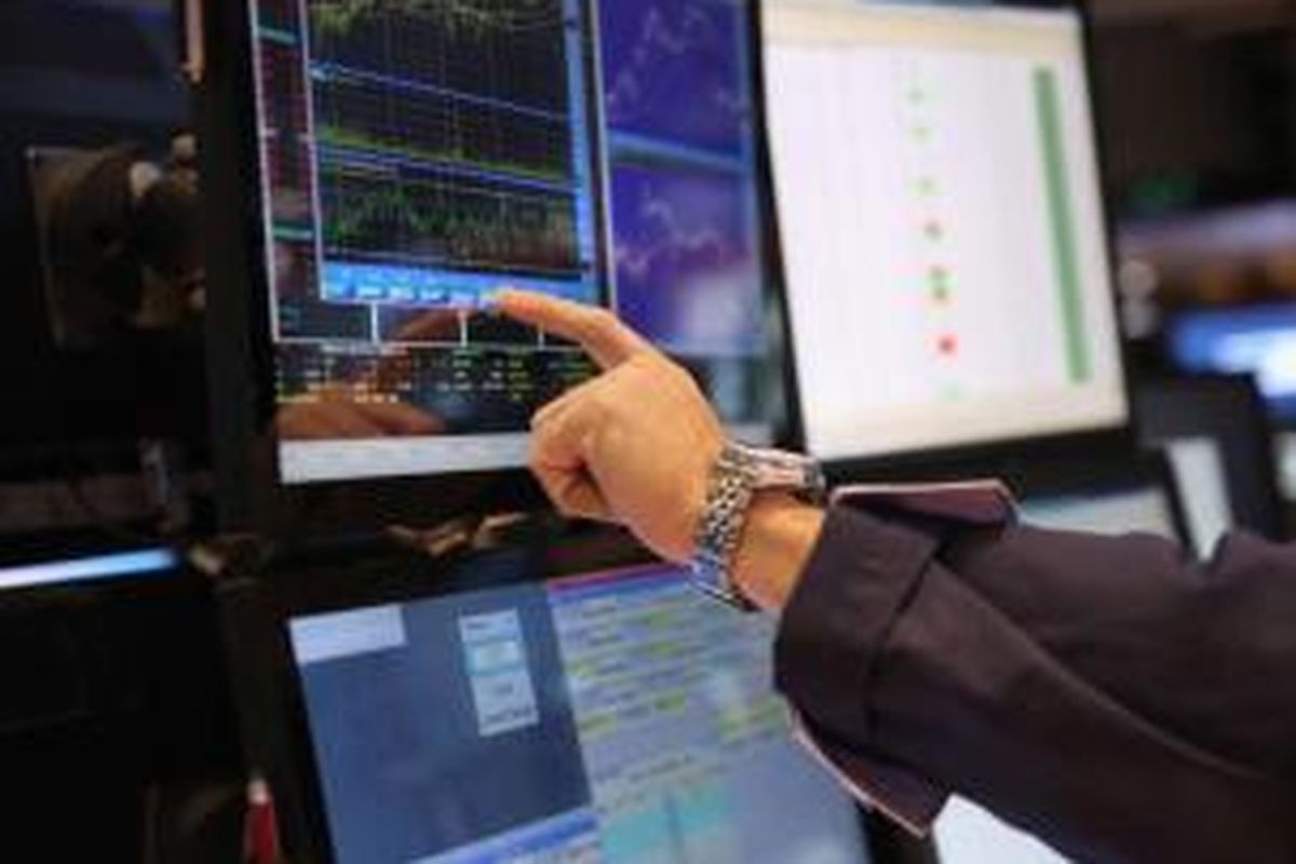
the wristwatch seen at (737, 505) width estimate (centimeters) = 5
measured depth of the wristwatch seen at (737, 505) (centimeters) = 126
